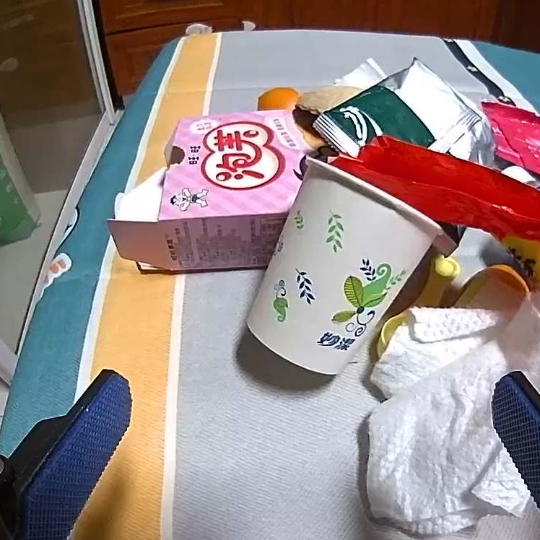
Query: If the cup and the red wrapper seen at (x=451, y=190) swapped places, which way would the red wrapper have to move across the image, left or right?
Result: left
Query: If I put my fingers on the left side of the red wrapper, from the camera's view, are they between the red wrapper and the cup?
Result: yes
